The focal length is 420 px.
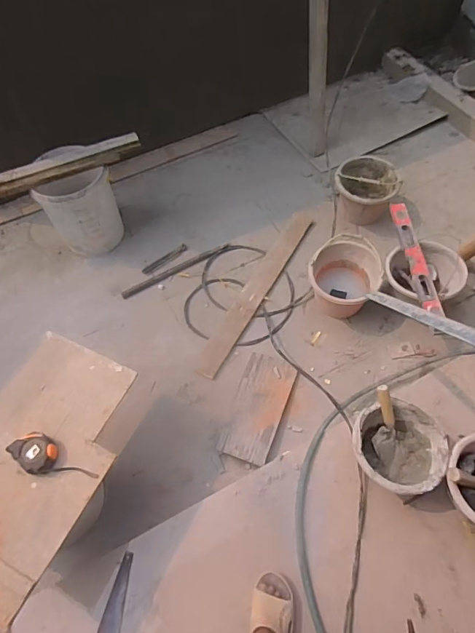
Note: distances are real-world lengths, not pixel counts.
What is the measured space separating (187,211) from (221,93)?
2.890ft

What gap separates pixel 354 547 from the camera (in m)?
1.179

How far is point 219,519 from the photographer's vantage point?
1.217 metres

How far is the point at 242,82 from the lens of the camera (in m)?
2.311

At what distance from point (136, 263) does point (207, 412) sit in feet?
2.401

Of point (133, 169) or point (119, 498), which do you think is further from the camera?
point (133, 169)

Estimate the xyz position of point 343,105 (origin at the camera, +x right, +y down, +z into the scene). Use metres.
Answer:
(0.557, -1.112, 2.222)

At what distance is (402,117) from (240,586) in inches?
81.38

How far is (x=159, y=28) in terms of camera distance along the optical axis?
2.073m

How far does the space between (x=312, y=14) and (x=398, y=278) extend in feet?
3.687

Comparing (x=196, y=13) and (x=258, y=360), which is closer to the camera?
(x=258, y=360)

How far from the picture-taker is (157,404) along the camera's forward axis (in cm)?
150.3

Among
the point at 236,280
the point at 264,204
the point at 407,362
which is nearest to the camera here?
the point at 407,362

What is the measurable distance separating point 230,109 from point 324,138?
74.1 cm

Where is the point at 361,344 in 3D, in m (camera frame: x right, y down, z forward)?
(0.464, 0.105, 1.581)

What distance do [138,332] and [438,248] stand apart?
1.157 m

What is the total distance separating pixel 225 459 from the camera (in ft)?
4.565

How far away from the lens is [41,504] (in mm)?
1008

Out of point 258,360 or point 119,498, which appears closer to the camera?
point 119,498

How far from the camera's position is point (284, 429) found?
1.435 meters

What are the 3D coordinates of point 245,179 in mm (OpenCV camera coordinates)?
(36, -653, 2012)

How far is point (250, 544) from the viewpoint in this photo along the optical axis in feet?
3.896

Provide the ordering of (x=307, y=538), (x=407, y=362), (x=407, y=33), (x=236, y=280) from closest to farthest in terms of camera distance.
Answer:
(x=307, y=538) → (x=407, y=362) → (x=236, y=280) → (x=407, y=33)
